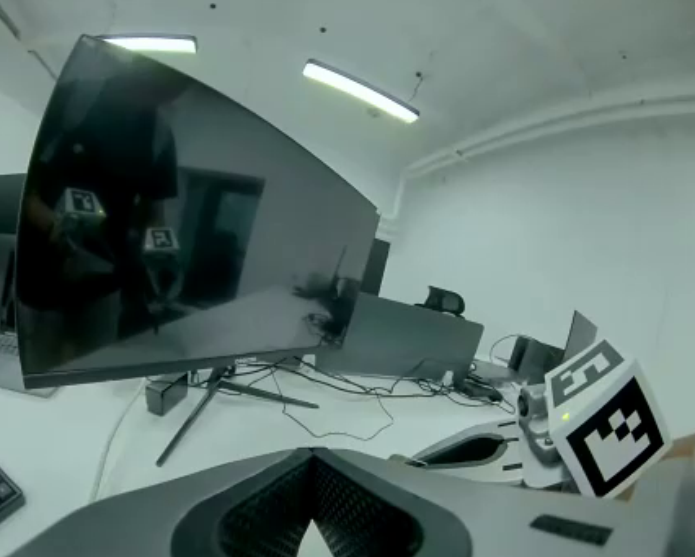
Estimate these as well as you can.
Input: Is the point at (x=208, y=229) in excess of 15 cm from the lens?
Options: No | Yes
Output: Yes
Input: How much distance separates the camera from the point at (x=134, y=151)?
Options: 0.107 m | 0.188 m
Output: 0.188 m
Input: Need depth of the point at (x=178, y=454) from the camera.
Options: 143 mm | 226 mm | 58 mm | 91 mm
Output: 226 mm
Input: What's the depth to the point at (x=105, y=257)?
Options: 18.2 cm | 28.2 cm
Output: 18.2 cm
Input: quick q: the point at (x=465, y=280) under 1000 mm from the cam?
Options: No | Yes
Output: No
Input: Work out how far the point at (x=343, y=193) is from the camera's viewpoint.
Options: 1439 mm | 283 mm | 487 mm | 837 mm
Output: 487 mm
